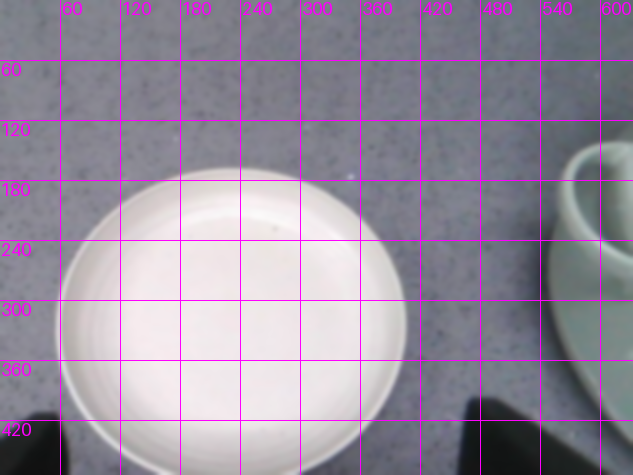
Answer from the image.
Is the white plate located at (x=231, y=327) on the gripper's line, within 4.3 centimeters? No.
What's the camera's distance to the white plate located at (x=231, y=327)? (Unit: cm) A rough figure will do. 38 centimeters.
